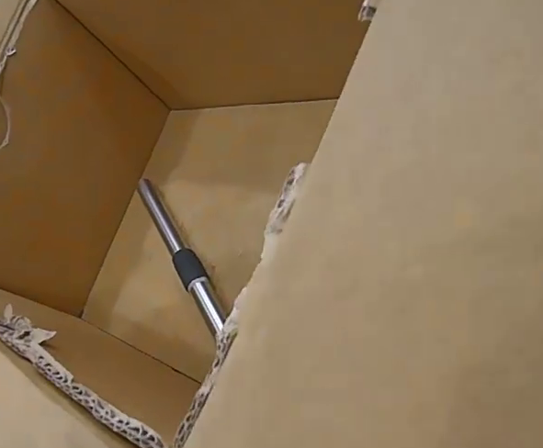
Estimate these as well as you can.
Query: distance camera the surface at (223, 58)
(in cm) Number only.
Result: 32.7
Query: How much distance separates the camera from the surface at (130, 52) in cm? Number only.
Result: 36.5
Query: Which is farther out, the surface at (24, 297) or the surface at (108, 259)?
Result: surface at (108, 259)
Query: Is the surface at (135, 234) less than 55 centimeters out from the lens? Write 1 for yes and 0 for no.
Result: 1
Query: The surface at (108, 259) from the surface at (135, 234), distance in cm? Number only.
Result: 3.8
